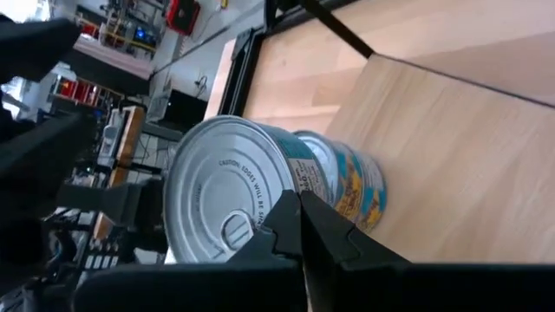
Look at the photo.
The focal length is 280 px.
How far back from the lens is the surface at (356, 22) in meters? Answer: 0.367 m
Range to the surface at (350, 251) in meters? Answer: 0.062 m
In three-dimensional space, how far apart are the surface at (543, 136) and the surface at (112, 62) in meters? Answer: 4.118 m
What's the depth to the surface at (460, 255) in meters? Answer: 0.177 m
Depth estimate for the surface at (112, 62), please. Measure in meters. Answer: 3.464 m
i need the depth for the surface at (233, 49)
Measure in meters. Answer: 0.599 m
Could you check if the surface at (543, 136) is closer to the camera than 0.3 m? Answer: Yes
